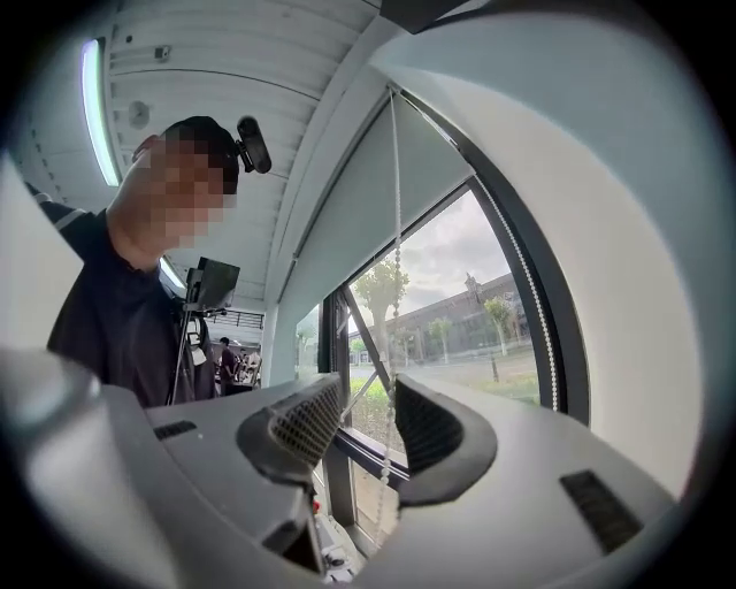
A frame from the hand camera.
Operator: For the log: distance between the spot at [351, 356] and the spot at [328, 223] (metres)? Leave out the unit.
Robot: 0.762
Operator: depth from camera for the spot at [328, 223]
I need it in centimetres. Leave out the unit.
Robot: 98.5
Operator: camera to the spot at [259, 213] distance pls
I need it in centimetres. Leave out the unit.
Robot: 159.4
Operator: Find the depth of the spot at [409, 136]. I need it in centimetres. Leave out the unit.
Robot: 42.8
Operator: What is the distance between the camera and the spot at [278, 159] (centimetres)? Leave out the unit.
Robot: 111.0
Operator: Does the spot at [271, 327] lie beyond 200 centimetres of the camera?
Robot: Yes.
